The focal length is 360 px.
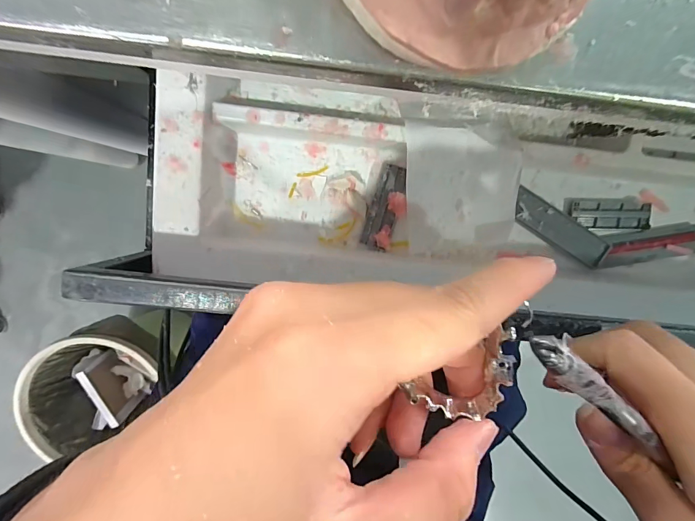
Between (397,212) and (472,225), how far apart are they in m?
0.055

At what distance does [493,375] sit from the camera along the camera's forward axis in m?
0.116

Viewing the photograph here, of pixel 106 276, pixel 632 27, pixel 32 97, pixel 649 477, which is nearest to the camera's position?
pixel 649 477

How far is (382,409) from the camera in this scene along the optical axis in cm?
12.3

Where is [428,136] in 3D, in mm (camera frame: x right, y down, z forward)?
(52, -79, 230)

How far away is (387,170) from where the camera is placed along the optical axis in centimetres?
25.5

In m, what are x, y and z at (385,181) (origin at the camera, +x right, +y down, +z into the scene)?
(0.027, -0.056, 0.256)

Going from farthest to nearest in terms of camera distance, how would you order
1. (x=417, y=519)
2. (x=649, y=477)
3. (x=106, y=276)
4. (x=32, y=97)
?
(x=32, y=97) > (x=106, y=276) > (x=649, y=477) > (x=417, y=519)

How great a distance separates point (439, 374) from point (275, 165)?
189mm

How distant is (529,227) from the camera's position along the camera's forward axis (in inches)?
10.49

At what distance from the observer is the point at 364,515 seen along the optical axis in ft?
0.286

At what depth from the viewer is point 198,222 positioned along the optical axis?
227 mm

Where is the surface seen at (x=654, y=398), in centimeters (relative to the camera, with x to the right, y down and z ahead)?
(11.0, 4.9, 12.9)

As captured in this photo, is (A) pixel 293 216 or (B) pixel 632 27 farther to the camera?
(B) pixel 632 27

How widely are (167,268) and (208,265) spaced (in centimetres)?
2.7

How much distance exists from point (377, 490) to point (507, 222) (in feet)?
0.687

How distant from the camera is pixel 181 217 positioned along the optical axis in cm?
22.6

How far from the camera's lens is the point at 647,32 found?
0.407 m

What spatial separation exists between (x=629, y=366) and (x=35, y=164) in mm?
1177

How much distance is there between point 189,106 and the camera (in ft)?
0.706

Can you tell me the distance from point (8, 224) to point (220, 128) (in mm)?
1019

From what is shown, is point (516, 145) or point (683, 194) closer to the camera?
point (516, 145)

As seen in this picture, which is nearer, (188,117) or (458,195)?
(188,117)
